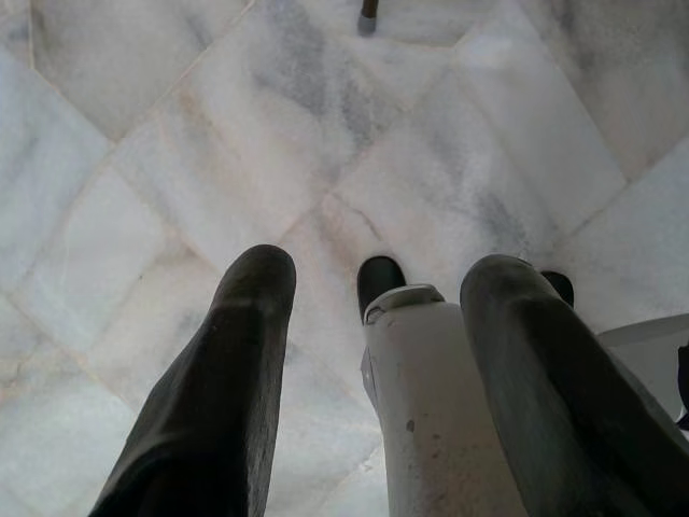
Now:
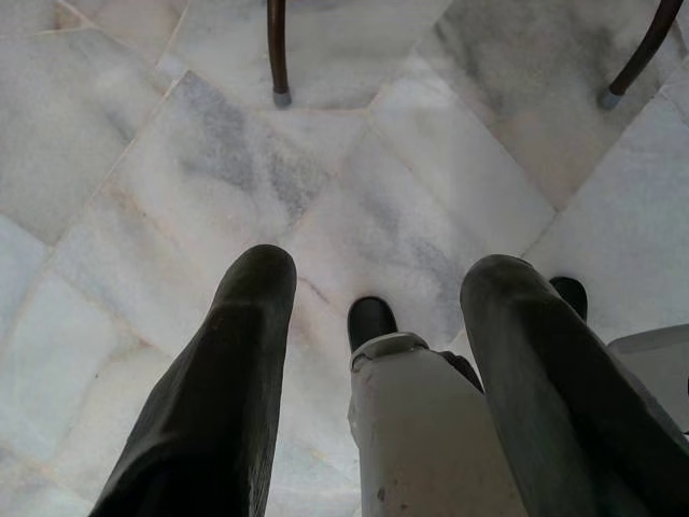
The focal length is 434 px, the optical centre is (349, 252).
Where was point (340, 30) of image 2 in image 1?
out of view
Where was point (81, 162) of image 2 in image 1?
[155, 61]
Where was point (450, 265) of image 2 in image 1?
[510, 220]
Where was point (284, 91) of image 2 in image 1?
[372, 16]
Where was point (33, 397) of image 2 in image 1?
[78, 289]
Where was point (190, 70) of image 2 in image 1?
out of view
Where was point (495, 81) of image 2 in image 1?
[589, 37]
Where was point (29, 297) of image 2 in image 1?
[86, 190]
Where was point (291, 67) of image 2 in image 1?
out of view
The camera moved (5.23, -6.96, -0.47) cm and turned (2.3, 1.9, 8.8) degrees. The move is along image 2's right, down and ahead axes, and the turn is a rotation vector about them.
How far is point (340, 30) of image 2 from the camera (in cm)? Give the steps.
Match in image 1: out of view, so can't triangulate
Depth by eye ≈ 61.2 cm
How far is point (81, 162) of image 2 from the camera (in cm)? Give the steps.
Match in image 1: (155, 61)
Lens distortion: small
Without the rotation = (155, 61) rotated by (-2.3, -1.9, -8.8) degrees = (115, 111)
Disparity in y = 111 - 162 = -51 px
Pixels from centre = 111 - 252 = -141 px
Depth = (focal length * move down - pixels from centre * move ahead) / disparity = (434 * (-6.96) - (-141) * (-0.47)) / (-51) = (-3020.64 - 66.27) / (-51) = -3086.91 / (-51) = 60.5 cm
